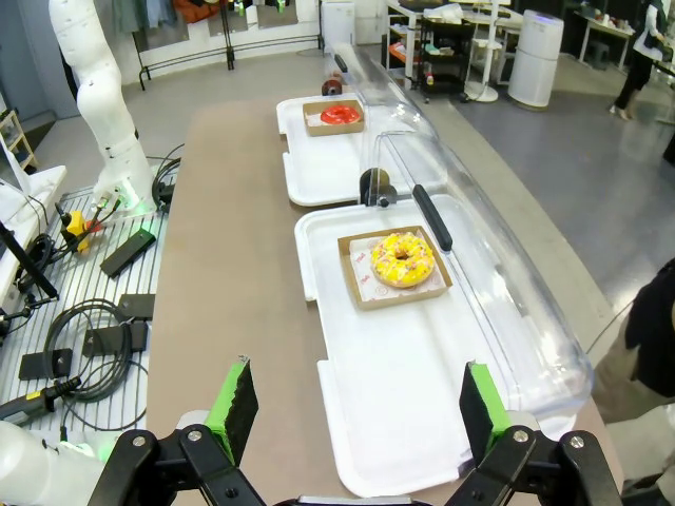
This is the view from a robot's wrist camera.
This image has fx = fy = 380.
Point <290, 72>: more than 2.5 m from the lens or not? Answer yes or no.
yes

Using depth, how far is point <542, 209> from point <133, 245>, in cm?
201.0

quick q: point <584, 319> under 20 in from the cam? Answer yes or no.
no

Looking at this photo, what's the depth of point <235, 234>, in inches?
25.9

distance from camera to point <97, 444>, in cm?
51.9

